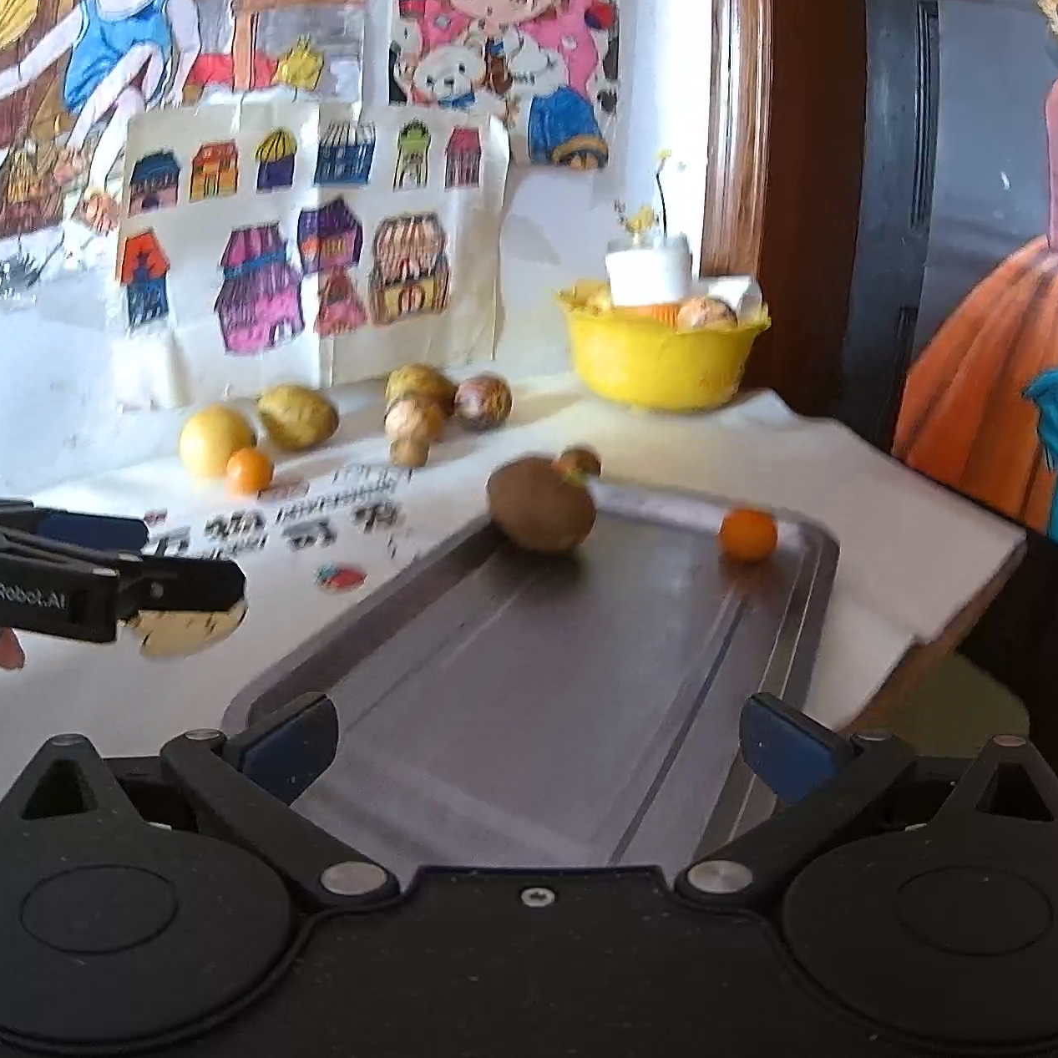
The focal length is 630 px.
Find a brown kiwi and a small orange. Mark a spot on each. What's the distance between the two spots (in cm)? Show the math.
Brown kiwi: at (542, 505), depth ≈ 33.7 cm
Small orange: at (749, 534), depth ≈ 33.9 cm
Difference in the image plane ≈ 11.8 cm
Depth difference = 33.9 - 33.7 = 0.2 cm
Straight-line distance = √(difference in the image plane² + depth difference²) = √(11.8² + 0.2²) = 11.8 cm
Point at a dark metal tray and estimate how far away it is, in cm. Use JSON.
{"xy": [532, 691], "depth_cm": 26.4}
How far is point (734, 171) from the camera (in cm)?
54.3
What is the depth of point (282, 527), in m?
0.381
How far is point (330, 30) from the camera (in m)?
0.369
